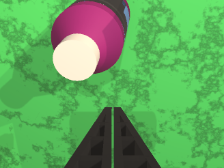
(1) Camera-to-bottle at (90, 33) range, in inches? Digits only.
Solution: 7.2
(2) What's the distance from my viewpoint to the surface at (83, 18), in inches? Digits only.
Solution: 7.4
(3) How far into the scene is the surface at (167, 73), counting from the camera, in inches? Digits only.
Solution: 12.2
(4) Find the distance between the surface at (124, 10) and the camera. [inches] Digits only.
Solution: 9.5
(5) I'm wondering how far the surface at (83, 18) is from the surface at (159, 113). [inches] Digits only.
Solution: 7.5
